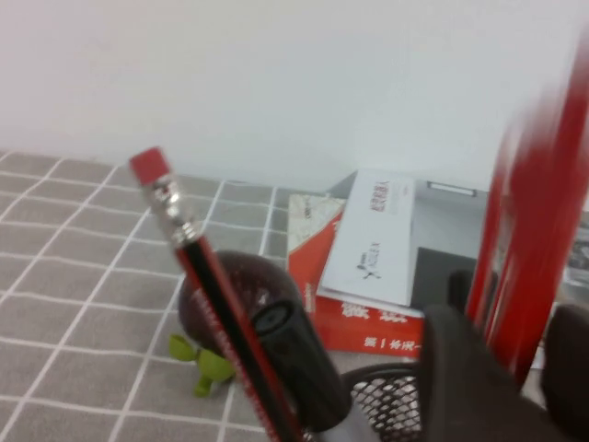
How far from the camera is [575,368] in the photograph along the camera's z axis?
0.11 meters

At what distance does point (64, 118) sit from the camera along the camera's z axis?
20.12 inches

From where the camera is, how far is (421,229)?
1.416 feet

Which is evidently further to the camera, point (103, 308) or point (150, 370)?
point (103, 308)

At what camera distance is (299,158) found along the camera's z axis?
20.22 inches

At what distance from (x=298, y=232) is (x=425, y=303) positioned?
121 millimetres

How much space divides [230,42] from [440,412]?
0.43m

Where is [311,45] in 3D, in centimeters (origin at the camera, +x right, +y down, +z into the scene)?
(1.9, -14.9, 45.5)

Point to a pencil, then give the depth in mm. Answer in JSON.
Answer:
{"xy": [184, 239], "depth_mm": 88}

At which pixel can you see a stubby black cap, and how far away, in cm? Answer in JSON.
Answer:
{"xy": [284, 340], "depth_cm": 13.2}

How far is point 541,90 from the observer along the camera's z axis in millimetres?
461

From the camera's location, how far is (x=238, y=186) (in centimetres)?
53.3

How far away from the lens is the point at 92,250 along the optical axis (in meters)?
0.41

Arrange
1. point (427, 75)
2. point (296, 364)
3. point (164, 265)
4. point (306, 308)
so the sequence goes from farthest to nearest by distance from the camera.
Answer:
point (427, 75)
point (164, 265)
point (306, 308)
point (296, 364)

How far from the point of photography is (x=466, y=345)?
0.302ft

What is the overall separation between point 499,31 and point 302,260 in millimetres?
238

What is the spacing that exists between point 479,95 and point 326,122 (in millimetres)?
129

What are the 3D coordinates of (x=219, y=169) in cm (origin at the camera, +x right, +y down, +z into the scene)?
(-6.6, -5.6, 52.9)

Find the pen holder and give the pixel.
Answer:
[387,404]

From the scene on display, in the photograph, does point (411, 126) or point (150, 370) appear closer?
point (150, 370)
